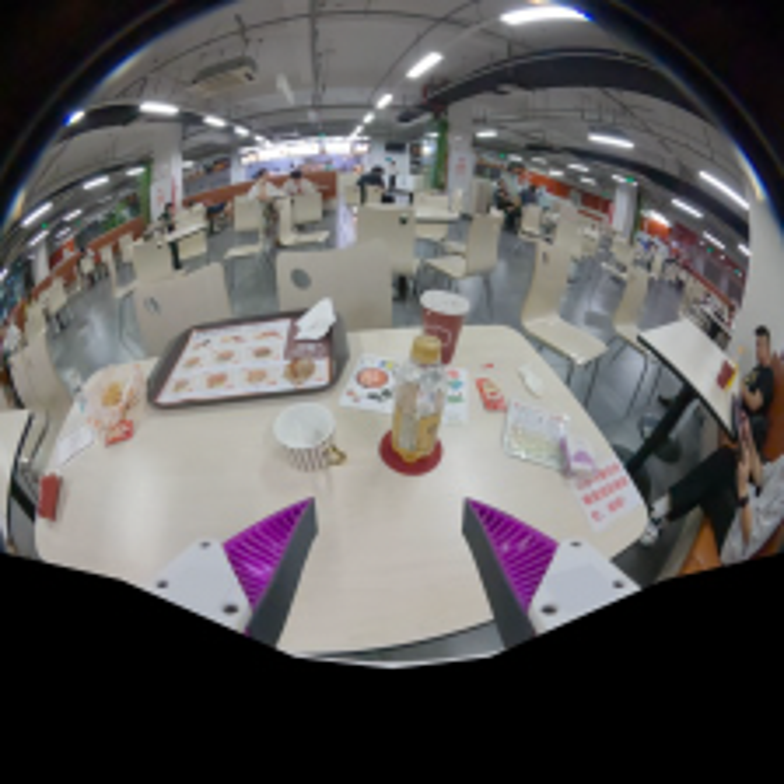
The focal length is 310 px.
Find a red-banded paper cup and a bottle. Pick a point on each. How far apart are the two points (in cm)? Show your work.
Red-banded paper cup: pixel (446, 313), depth ≈ 50.7 cm
Bottle: pixel (421, 383), depth ≈ 33.0 cm
Difference across the image ≈ 13.7 cm
Depth difference = 50.7 − 33.0 = 17.7 cm
Distance = √(difference across the image² + depth difference²) = √(13.7² + 17.7²) = 22.4 cm
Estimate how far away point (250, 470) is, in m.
0.39
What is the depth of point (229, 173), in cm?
488.3
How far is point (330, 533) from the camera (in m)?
0.33
